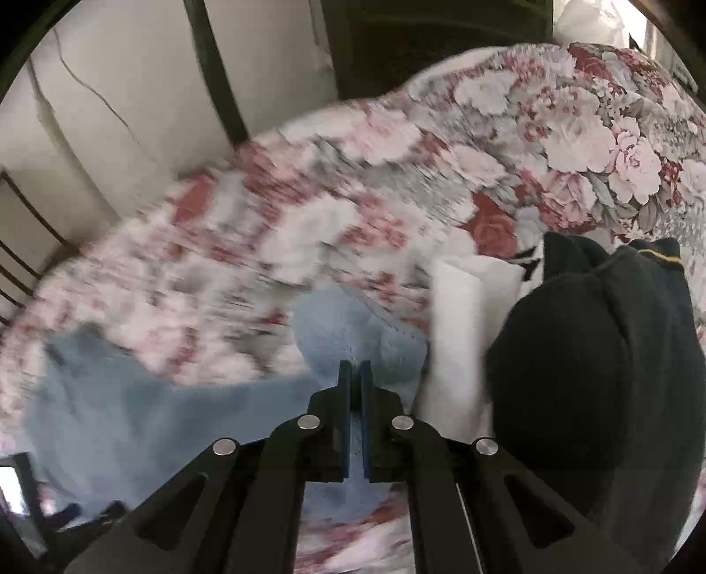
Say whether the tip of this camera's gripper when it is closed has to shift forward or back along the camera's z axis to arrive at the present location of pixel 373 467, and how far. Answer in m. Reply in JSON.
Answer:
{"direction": "back", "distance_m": 0.067}

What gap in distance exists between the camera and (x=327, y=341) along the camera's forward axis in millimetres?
130

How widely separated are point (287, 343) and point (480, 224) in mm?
203

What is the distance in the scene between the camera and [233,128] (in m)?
0.421

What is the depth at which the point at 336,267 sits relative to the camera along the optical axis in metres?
0.226

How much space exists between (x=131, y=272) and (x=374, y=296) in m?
0.269

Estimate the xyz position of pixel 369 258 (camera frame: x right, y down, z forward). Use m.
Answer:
(0.012, -0.035, 0.227)

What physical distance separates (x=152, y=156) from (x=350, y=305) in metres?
0.751

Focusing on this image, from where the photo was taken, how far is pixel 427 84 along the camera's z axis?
0.293 meters

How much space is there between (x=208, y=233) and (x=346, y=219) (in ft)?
0.472

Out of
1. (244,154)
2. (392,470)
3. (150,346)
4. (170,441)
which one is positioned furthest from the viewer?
(244,154)

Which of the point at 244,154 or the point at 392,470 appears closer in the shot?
the point at 392,470

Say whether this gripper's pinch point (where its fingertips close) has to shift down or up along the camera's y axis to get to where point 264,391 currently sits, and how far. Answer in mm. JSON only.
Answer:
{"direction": "down", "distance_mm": 28}

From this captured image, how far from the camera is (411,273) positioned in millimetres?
221

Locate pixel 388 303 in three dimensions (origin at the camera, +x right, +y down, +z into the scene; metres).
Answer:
(0.026, 0.002, 0.214)

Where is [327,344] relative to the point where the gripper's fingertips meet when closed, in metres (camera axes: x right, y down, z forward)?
(-0.014, -0.015, 0.001)

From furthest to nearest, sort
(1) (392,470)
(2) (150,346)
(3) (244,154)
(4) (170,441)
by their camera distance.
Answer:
(3) (244,154)
(2) (150,346)
(4) (170,441)
(1) (392,470)

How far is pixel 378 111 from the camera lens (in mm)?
280

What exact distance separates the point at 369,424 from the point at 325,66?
82.0 cm

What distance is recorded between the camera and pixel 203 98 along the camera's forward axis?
456mm

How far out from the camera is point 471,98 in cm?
26.0

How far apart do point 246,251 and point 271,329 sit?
83 mm

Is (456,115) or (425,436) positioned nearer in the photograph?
(425,436)

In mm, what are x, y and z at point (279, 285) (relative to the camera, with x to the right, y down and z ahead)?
(-63, -12, 224)

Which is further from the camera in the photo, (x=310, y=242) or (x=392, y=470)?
(x=310, y=242)

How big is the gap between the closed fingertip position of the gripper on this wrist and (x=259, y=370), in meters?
0.108

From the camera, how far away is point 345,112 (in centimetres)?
28.1
